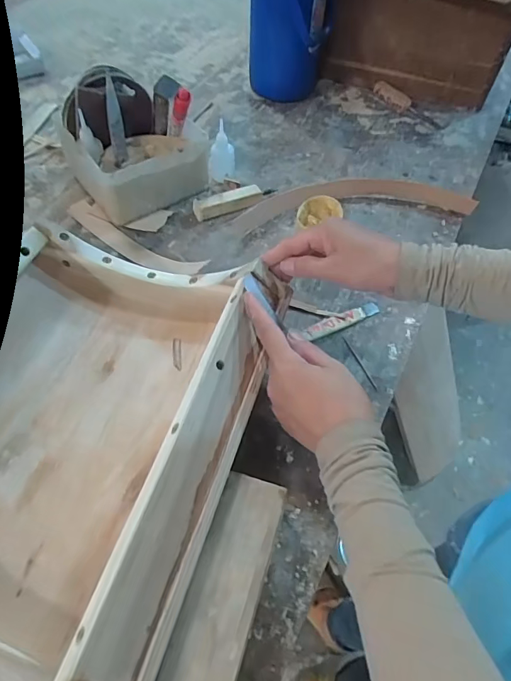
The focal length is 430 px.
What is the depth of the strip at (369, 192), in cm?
60.5
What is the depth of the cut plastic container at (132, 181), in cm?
59.9
